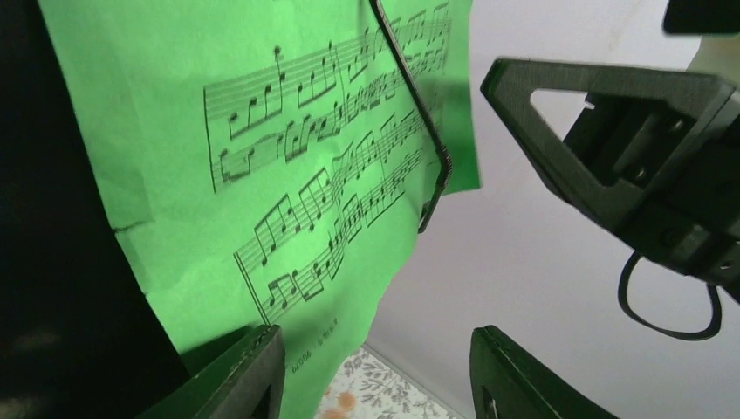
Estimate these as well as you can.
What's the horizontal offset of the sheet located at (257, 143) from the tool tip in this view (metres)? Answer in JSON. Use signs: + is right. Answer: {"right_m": -0.030}
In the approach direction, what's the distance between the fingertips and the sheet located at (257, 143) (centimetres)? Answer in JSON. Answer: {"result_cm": 1.8}
